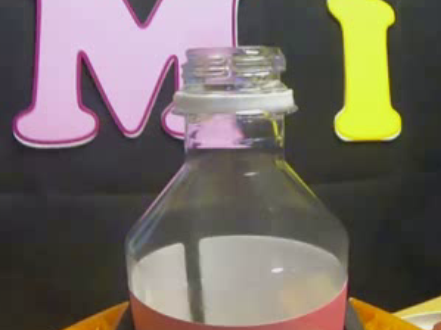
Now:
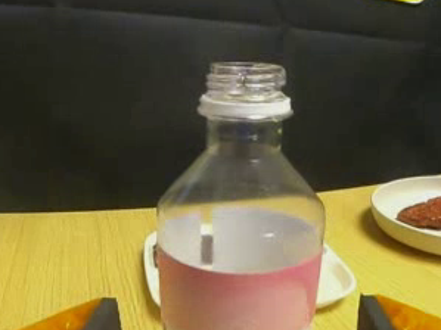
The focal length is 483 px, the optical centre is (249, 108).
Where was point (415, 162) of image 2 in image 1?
[405, 285]
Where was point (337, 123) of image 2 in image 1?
hidden
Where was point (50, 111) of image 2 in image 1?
[51, 288]
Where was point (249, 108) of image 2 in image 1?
moved
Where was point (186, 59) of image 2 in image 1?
hidden
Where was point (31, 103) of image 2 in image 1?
[33, 283]
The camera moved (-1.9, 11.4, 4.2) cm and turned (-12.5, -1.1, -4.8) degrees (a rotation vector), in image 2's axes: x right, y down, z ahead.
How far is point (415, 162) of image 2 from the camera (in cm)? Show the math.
Same point in image 1: (405, 285)
Lens distortion: too large to triangulate
Depth ≈ 89.9 cm
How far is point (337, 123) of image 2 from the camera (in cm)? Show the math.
Same point in image 1: hidden, so can't triangulate
Depth ≈ 76.9 cm
